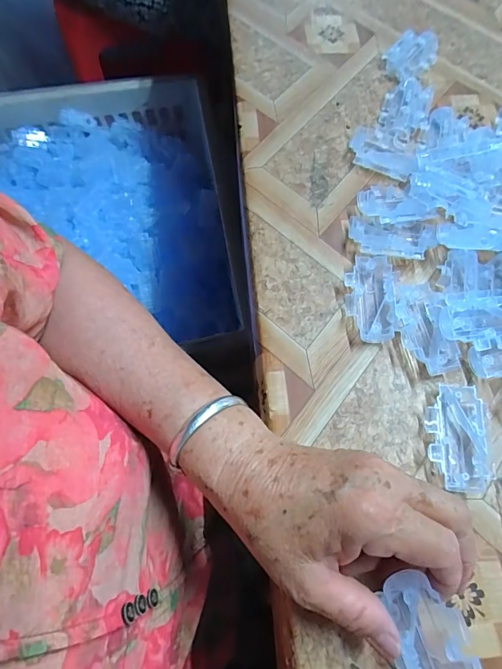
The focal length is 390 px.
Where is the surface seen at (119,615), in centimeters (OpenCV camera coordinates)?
(-7.3, 15.7, 22.4)

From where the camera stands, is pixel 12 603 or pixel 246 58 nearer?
pixel 12 603

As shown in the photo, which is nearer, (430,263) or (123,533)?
(123,533)

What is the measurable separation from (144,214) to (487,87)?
528 mm

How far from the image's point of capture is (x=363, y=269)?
310 mm

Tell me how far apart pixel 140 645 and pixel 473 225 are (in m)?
0.375

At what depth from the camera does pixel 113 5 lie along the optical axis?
75.0 centimetres

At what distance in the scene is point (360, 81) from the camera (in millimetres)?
392

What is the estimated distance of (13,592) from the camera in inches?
6.99

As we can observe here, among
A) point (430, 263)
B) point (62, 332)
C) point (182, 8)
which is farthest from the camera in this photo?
point (182, 8)

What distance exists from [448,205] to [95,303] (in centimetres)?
27.8

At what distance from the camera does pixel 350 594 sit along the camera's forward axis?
19.5 centimetres

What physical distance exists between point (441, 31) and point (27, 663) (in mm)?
604

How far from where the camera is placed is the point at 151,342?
0.268 metres

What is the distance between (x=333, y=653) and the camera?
0.719 feet

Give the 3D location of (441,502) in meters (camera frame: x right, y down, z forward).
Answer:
(0.100, 0.088, 0.198)

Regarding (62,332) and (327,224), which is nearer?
(62,332)

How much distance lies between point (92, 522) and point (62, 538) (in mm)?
17

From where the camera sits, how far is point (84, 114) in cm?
82.3

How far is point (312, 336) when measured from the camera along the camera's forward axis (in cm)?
29.6

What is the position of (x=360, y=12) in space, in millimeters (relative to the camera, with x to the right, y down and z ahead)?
(121, -350, 427)

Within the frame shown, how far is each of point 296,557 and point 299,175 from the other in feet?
0.985

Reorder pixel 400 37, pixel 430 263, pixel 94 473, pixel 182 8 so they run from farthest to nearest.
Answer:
pixel 182 8 > pixel 400 37 > pixel 430 263 > pixel 94 473
